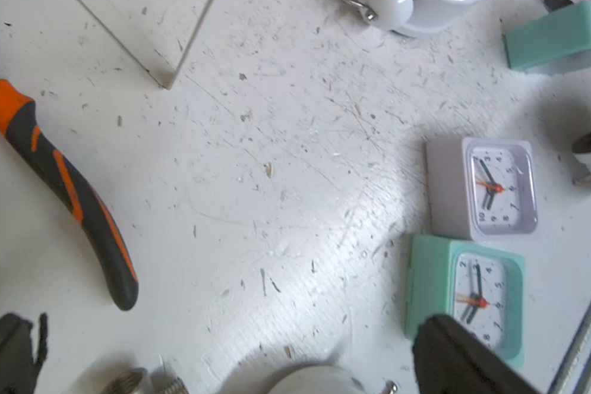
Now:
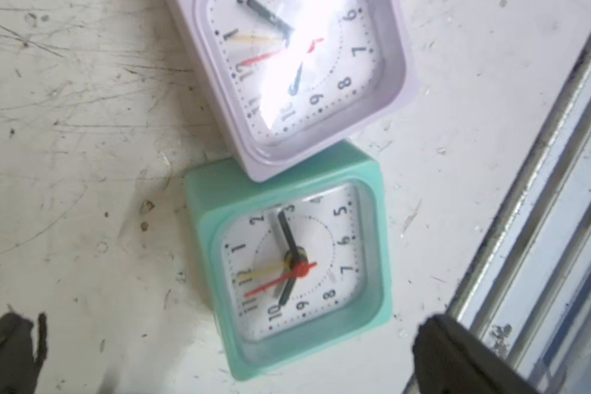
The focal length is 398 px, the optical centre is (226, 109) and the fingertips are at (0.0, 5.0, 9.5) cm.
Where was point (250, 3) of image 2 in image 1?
[481, 161]
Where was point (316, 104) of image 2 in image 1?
[493, 221]
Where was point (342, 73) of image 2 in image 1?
[505, 212]
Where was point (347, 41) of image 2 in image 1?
[509, 199]
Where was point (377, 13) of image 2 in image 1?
[523, 192]
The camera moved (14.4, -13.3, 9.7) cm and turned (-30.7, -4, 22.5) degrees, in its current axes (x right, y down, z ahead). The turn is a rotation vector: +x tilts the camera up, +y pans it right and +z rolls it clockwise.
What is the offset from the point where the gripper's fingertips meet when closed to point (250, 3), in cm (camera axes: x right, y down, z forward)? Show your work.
In image 1: (481, 161)
Lens distortion: small
Without the rotation = (481, 161) rotated by (30.7, 4, -22.5) degrees = (521, -198)
Shift in x = 521 - 250 = 271 px
Pixels from centre = 521 - 226 = 295 px
Depth = (focal length * move right - pixels from centre * move ahead) / shift = (398 * 14.4 - 295 * 9.7) / 271 = (5731.2 - 2861.5) / 271 = 2869.7 / 271 = 10.6 cm
Right of the camera ≈ 0.6 cm
Down from the camera ≈ -2.6 cm
From the fingertips = (right, down, depth) - fingertips = (0.6, -2.6, 10.6) - (0.0, 5.0, 9.5) = (0.6, -7.6, 1.1) cm
Between the fingers? no
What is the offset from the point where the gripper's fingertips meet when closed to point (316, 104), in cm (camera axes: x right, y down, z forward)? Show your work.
In image 1: (493, 221)
Lens distortion: small
Without the rotation = (493, 221) rotated by (30.7, 4, -22.5) degrees = (537, -125)
Shift in y = -125 - 104 = -229 px
Pixels from centre = -125 - 109 = -234 px
Depth = (focal length * move down - pixels from centre * move ahead) / shift = (398 * (-13.3) - (-234) * 9.7) / (-229) = (-5293.4 - (-2269.8)) / (-229) = -3023.6 / (-229) = 13.2 cm
Right of the camera = (x - centre x) * depth / focal length = (316 - 226) * 13.2 / 398 = 3.0 cm
Down from the camera = (y - centre y) * depth / focal length = (104 - 109) * 13.2 / 398 = -0.2 cm
From the fingertips = (right, down, depth) - fingertips = (3.0, -0.2, 13.2) - (0.0, 5.0, 9.5) = (3.0, -5.2, 3.7) cm
Between the fingers? no
